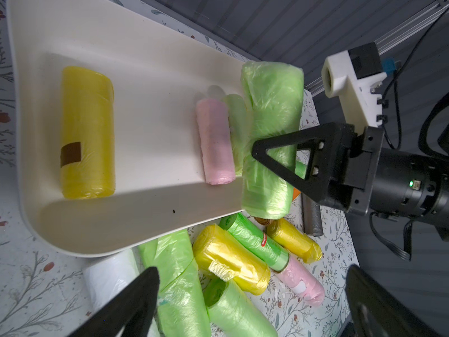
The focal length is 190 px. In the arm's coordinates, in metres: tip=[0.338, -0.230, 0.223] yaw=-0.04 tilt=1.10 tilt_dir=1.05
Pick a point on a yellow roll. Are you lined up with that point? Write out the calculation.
Yellow roll: at (86, 131)
Spot straight below the gripper: (137, 268)
Offset right in the picture ≈ -0.089 m
Offset up in the picture ≈ 0.119 m
Picture right, in the arm's axes = (cos(yaw), sin(yaw)) = (cos(-0.04), sin(-0.04)) = (0.999, -0.040)
Picture up, in the arm's axes = (-sin(yaw), cos(yaw)) = (0.040, 0.999)
Move = offset right · picture right + offset up · picture up = -0.089 · (0.999, -0.040) + 0.119 · (0.040, 0.999) = (-0.084, 0.122) m
Target = tip + move = (0.338, -0.230) + (-0.084, 0.122) = (0.254, -0.108) m
Length of the move = √((-0.084)² + 0.122²) = 0.148 m
Lined up (within 0.02 m)? 0.148 ≥ 0.02, so no
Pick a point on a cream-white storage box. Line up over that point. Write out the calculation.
Cream-white storage box: at (156, 73)
Spot straight below the gripper: (137, 268)
Offset right in the picture ≈ -0.039 m, ignoring height (the point only appears right of the landing spot because of the viewpoint)
Offset up in the picture ≈ 0.268 m
Picture right, in the arm's axes = (cos(yaw), sin(yaw)) = (cos(-0.04), sin(-0.04)) = (0.999, -0.040)
Picture up, in the arm's axes = (-sin(yaw), cos(yaw)) = (0.040, 0.999)
Move = offset right · picture right + offset up · picture up = -0.039 · (0.999, -0.040) + 0.268 · (0.040, 0.999) = (-0.028, 0.269) m
Target = tip + move = (0.338, -0.230) + (-0.028, 0.269) = (0.310, 0.039) m
Length of the move = √((-0.028)² + 0.269²) = 0.270 m
Lined up before moving (within 0.02 m)? 0.270 ≥ 0.02, so no
